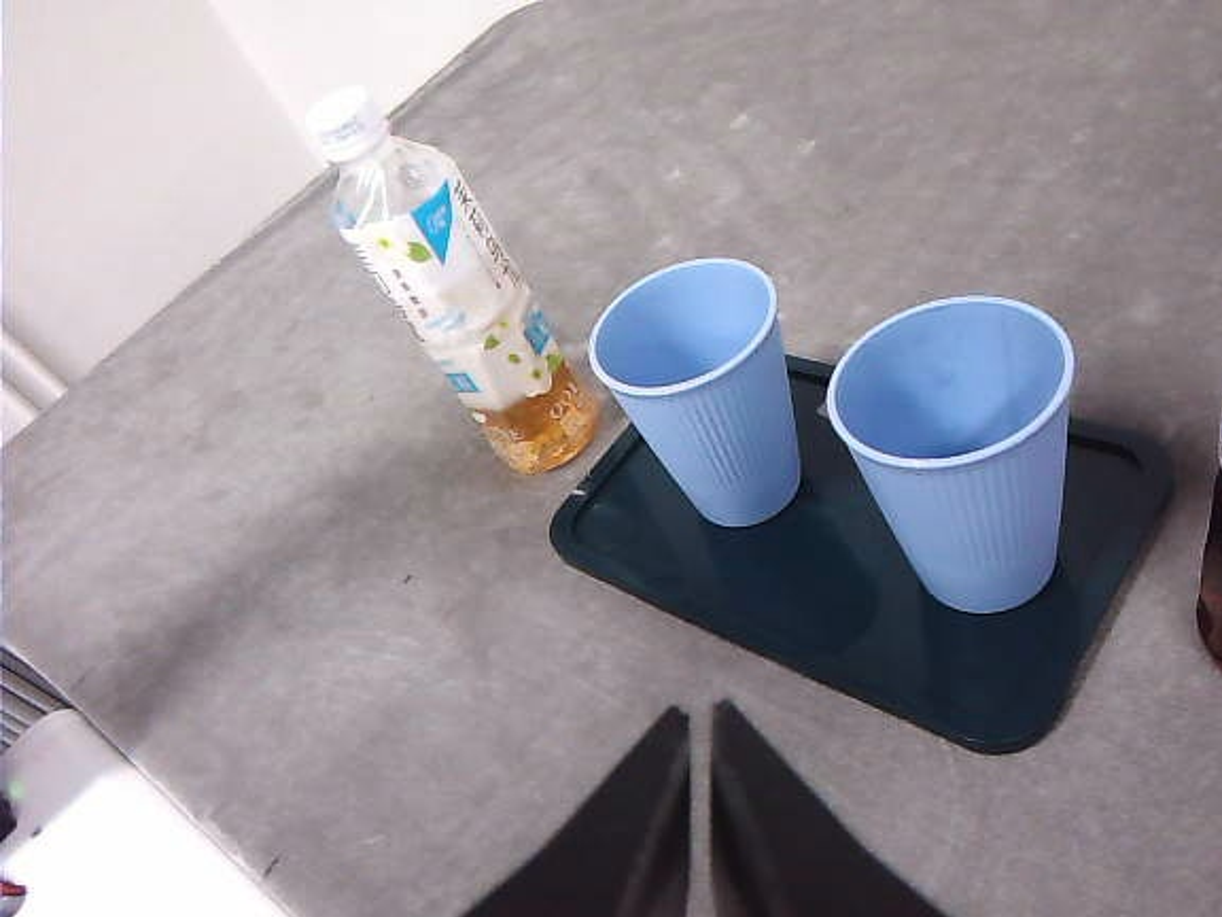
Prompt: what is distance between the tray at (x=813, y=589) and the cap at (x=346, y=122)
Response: 28.1 centimetres

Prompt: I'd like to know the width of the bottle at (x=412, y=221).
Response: 5.7 centimetres

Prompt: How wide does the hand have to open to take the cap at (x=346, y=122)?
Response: 3.1 centimetres

